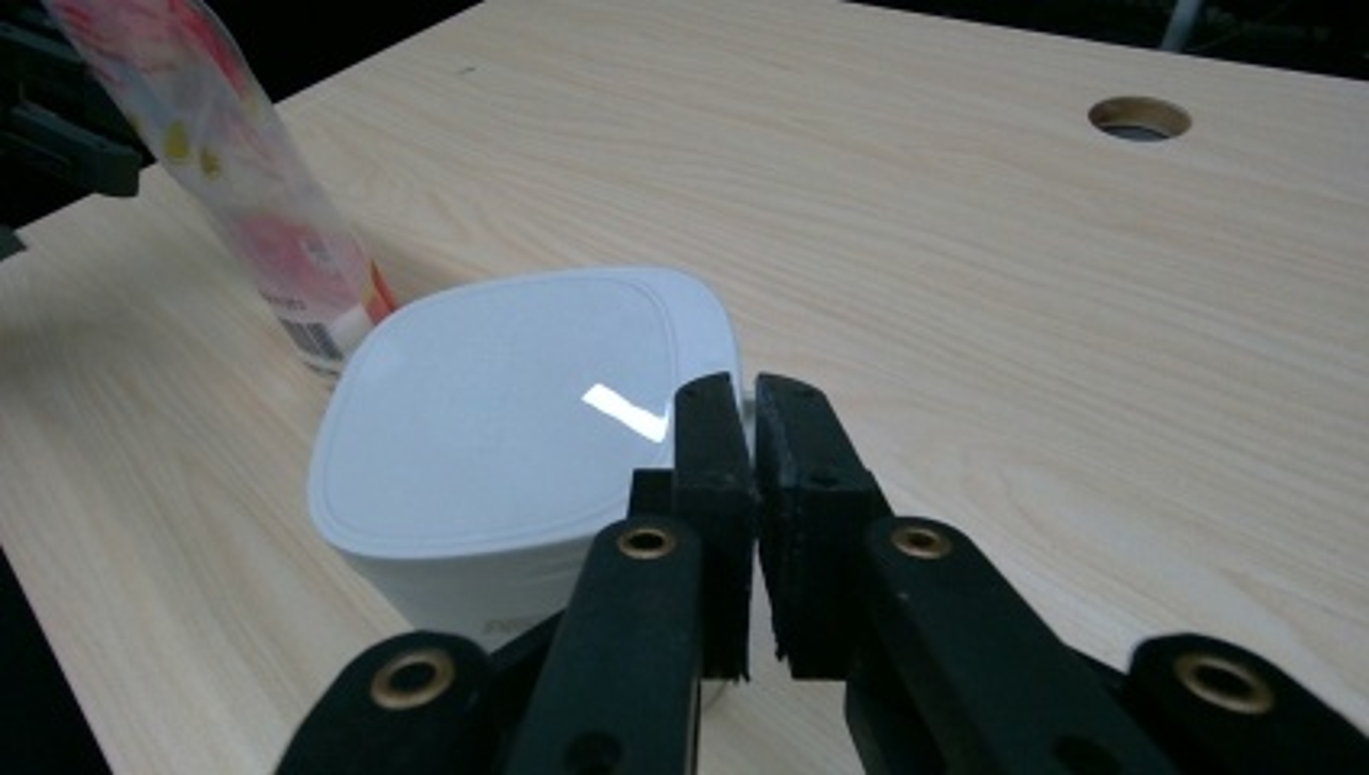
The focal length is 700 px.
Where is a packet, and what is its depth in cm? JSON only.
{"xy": [153, 43], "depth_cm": 20.0}
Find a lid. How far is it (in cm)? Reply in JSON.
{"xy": [495, 418], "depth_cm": 14.2}
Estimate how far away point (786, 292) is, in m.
0.325
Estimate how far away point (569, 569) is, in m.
0.113
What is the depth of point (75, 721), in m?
0.241
